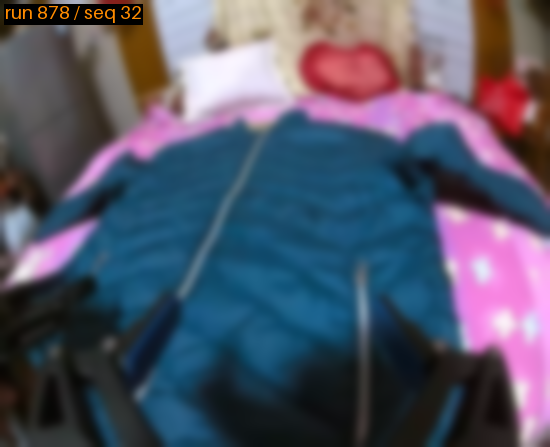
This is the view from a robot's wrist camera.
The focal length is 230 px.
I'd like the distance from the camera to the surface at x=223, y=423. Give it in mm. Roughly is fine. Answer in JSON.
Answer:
{"result_mm": 112}
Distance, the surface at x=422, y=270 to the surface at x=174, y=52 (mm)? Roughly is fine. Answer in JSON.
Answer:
{"result_mm": 1477}
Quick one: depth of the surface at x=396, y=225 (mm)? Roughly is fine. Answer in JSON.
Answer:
{"result_mm": 226}
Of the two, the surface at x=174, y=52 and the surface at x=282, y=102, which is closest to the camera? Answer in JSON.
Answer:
{"result": "surface at x=282, y=102"}
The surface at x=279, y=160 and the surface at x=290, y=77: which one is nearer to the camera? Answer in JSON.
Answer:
{"result": "surface at x=279, y=160"}
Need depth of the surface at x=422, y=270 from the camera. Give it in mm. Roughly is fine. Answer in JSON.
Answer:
{"result_mm": 182}
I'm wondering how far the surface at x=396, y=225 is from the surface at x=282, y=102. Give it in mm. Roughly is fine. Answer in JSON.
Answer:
{"result_mm": 703}
